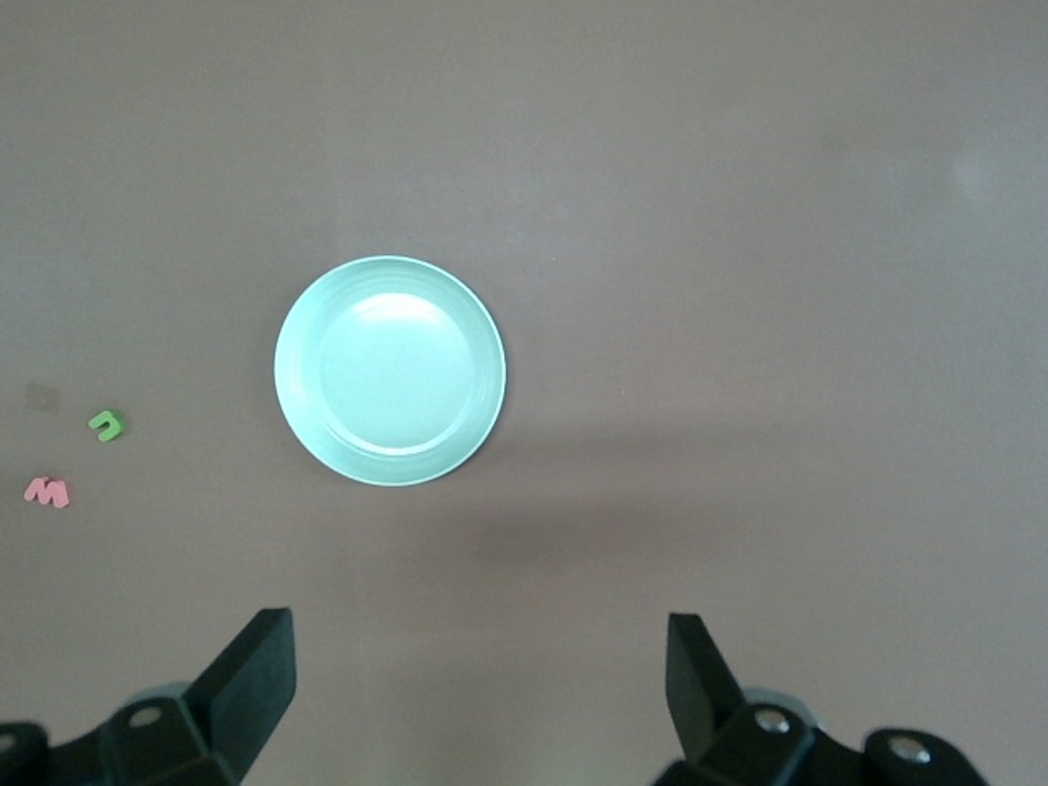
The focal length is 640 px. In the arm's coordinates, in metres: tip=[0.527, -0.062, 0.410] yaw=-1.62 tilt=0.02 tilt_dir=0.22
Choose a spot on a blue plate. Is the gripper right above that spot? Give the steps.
Blue plate: at (390, 359)
Spot straight below the gripper: (513, 415)
Gap right in the image ≈ -0.109 m
Gap up in the image ≈ 0.053 m
Image right, in the arm's axes = (cos(yaw), sin(yaw)) = (cos(-1.62), sin(-1.62)) = (-0.049, -0.999)
Image up, in the arm's axes = (-sin(yaw), cos(yaw)) = (0.999, -0.049)
Move = gap right × image right + gap up × image up = -0.109 × (-0.049, -0.999) + 0.053 × (0.999, -0.049) = (0.058, 0.106) m
New position = tip + move = (0.527, -0.062) + (0.058, 0.106) = (0.585, 0.044) m
Length of the move = √(0.058² + 0.106²) = 0.121 m
Lined up (within 0.02 m)? 0.121 ≥ 0.02, so no
